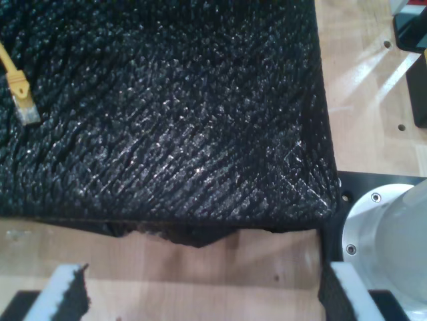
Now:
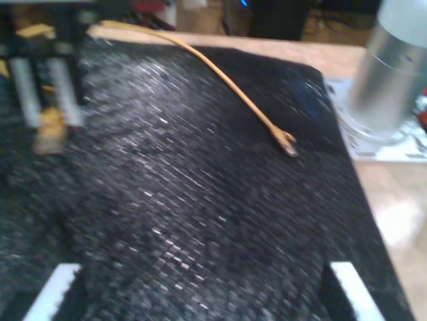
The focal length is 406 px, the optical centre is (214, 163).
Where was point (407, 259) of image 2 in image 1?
[345, 14]
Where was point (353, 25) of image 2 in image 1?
out of view
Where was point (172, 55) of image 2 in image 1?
out of view
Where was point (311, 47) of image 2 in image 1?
out of view
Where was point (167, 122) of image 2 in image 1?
out of view
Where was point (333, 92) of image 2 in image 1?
out of view
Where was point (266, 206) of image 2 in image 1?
out of view
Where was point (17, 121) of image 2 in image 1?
out of view
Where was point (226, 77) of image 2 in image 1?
out of view
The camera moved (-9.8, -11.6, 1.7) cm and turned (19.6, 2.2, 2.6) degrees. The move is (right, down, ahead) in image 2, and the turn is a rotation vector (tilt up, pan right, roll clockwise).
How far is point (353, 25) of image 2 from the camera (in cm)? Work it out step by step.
Match in image 1: out of view, so can't triangulate
Depth ≈ 232.8 cm
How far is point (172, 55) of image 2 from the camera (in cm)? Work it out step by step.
Match in image 1: out of view, so can't triangulate
Depth ≈ 55.4 cm
